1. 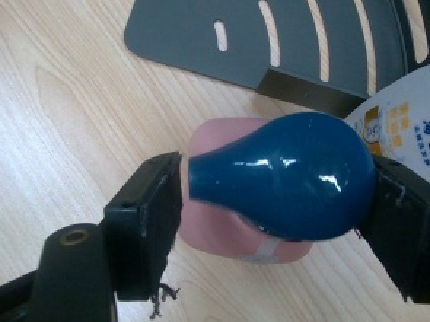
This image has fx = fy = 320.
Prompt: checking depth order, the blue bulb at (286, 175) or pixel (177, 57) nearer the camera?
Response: The blue bulb at (286, 175)

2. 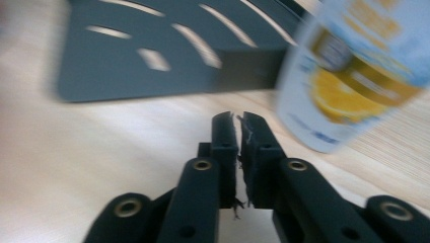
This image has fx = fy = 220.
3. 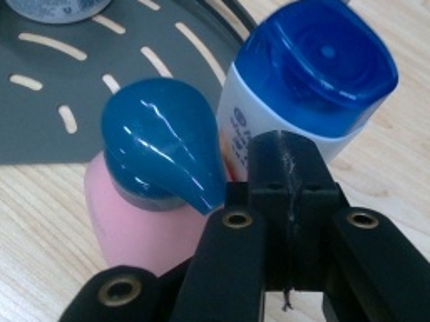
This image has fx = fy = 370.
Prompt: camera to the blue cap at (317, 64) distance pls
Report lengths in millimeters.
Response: 100 mm

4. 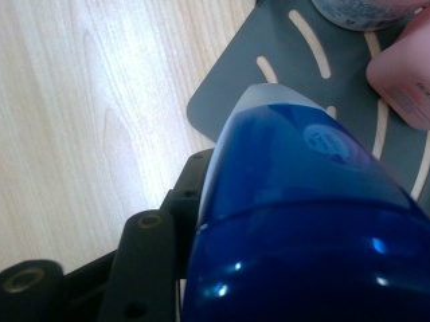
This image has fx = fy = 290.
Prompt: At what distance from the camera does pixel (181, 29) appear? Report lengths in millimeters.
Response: 220 mm

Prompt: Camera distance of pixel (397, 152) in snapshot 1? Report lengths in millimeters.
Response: 151 mm

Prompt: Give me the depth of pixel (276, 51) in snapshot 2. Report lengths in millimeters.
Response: 136 mm

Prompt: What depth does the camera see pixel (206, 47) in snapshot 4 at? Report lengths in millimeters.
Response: 220 mm

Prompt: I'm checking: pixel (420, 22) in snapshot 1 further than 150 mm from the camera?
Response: Yes

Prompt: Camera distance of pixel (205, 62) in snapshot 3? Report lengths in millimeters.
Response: 301 mm

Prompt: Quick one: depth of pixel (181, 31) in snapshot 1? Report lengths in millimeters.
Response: 235 mm

